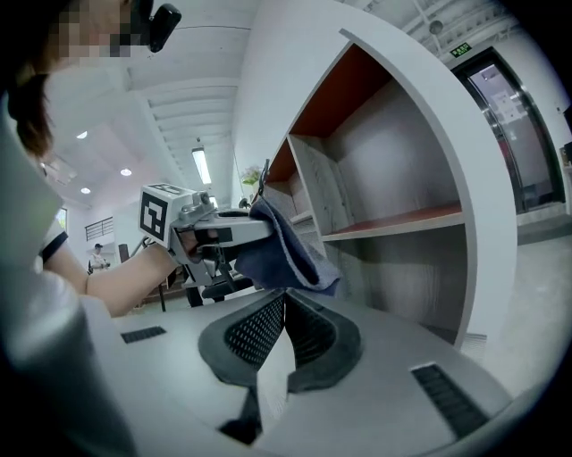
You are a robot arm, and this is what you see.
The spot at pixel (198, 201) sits eighteen centimetres from the camera.
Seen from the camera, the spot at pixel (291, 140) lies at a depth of thirty centimetres.
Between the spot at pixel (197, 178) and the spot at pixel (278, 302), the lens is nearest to the spot at pixel (278, 302).
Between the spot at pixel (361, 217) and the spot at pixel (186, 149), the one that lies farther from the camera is the spot at pixel (186, 149).
